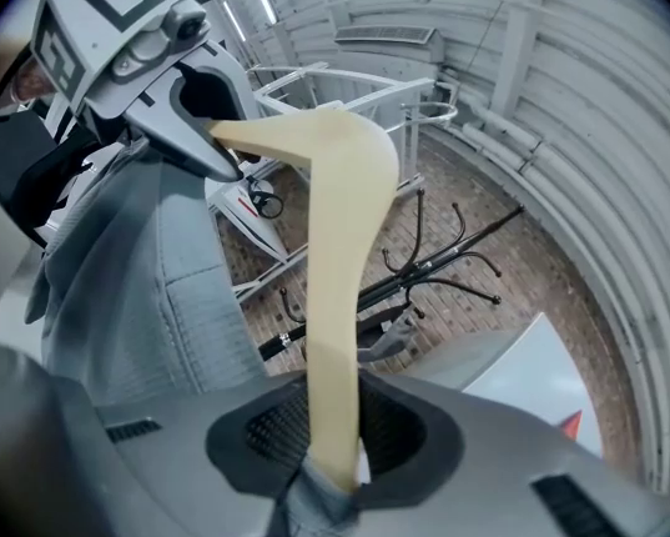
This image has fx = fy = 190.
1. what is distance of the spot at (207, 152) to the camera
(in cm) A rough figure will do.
About 10 centimetres.
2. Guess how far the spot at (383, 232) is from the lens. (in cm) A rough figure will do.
About 110 centimetres.
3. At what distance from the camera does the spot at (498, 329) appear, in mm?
About 757 millimetres.
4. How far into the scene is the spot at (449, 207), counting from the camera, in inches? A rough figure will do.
About 42 inches.
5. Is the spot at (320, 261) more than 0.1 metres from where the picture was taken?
No.
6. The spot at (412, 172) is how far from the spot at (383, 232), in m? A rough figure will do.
About 0.41 metres.
